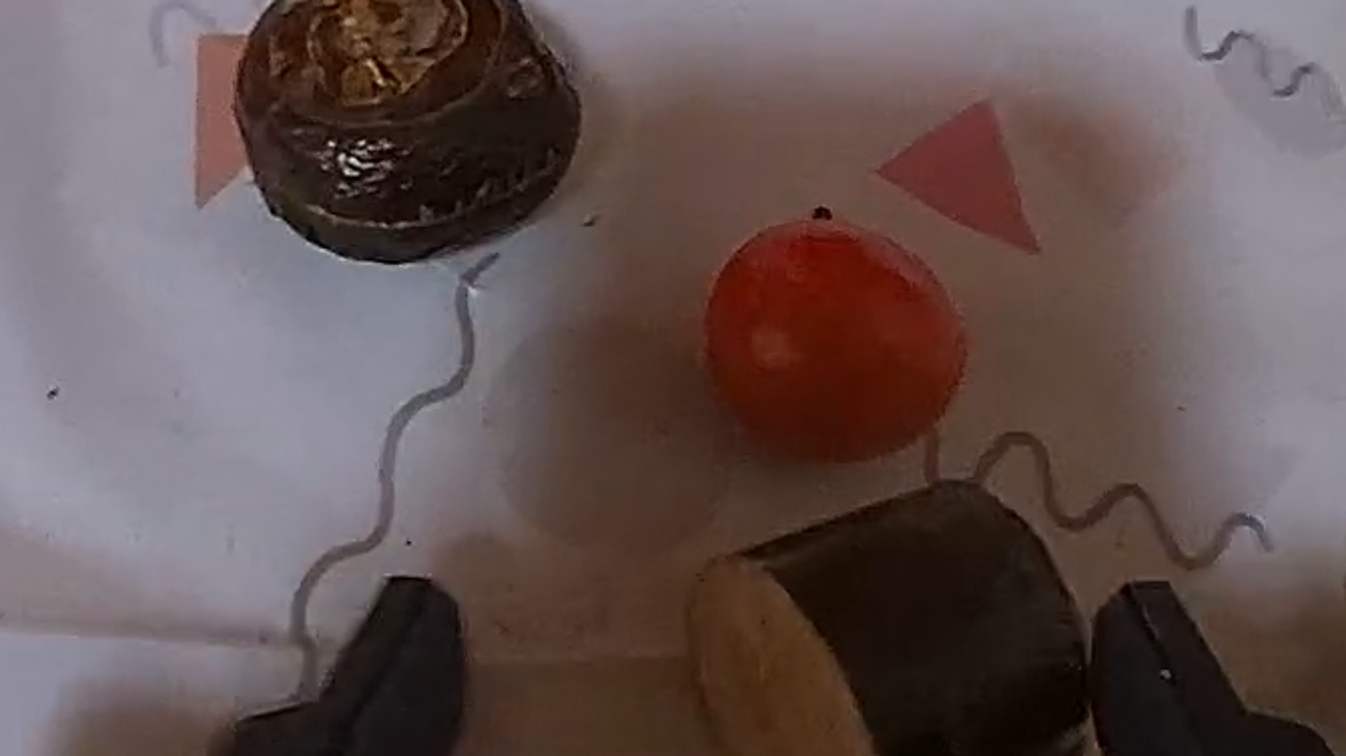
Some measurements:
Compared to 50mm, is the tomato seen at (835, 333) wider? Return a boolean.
false
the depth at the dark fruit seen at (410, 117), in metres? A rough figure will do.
0.14m
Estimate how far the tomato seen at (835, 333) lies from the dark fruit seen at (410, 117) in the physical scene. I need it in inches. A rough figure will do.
2in
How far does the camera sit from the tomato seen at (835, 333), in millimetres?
138mm
